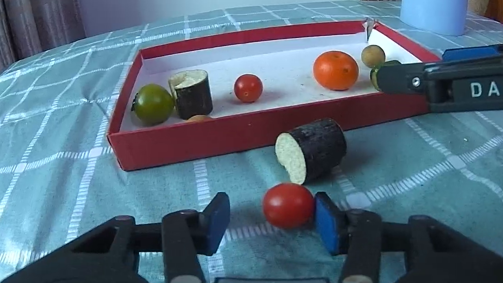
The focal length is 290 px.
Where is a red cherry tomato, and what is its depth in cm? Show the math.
Position in the image: (248, 87)
Endpoints: (233, 88), (262, 88)
Span in the image = 262 − 233 = 29 px
Physical span ≈ 2.6 cm
Distance = focal length × physical span / span in the image = 290 × 2.6 / 29 = 26.0 cm
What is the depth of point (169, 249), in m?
0.074
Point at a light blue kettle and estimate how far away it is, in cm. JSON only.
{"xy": [434, 0], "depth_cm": 47.8}
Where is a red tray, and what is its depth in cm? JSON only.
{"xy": [281, 55], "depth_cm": 36.8}
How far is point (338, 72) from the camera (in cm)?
27.6
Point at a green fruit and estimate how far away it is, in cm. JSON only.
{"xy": [152, 104], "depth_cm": 23.7}
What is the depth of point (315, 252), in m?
0.143
